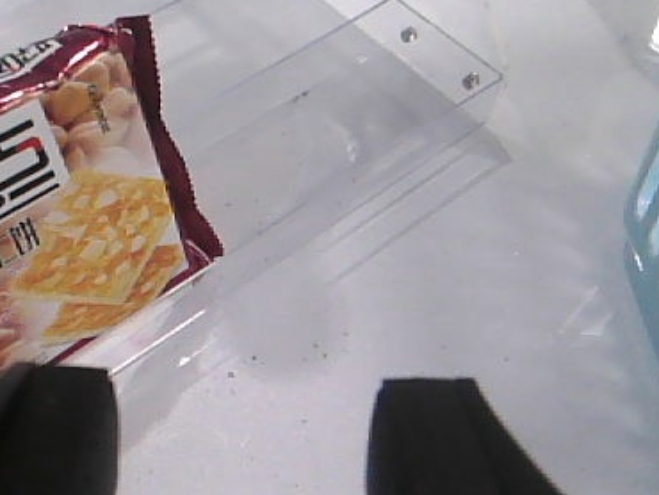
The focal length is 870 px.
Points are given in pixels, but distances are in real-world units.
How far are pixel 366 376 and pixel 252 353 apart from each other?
1.92 inches

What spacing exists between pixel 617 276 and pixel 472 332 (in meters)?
0.07

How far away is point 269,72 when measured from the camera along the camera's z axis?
18.52 inches

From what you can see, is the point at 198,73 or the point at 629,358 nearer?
the point at 629,358

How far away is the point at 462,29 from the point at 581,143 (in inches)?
3.88

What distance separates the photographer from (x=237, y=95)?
459mm

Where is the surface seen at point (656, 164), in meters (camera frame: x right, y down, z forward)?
(0.133, -0.034, 0.373)

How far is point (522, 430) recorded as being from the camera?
0.36 m

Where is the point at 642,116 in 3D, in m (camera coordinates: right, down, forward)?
(0.161, -0.068, 0.469)

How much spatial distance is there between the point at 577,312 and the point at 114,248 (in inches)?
8.02

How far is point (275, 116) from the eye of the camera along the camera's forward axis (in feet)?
1.48

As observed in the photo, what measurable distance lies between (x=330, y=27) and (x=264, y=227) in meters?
0.15

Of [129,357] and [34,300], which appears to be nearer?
[34,300]

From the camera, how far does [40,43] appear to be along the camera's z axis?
0.968 ft

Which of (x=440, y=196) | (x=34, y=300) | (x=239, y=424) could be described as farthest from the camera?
(x=440, y=196)

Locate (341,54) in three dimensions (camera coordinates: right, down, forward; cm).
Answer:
(0.6, -10.7, 48.2)

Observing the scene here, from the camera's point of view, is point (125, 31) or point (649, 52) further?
point (649, 52)

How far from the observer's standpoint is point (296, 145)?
0.44 m

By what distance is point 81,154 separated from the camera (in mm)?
298

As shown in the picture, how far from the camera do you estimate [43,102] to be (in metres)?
0.28

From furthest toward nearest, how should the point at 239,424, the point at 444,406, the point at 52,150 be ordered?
the point at 239,424 > the point at 52,150 > the point at 444,406

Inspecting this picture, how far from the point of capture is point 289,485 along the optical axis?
33.9cm
